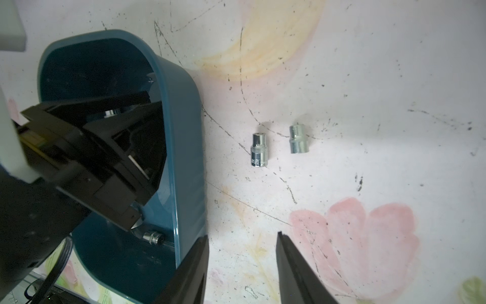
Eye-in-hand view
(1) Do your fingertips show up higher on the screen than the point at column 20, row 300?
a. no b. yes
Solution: b
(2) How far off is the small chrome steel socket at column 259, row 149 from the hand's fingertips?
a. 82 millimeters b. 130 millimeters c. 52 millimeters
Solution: a
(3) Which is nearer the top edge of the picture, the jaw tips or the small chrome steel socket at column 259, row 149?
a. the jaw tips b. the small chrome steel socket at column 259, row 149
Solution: b
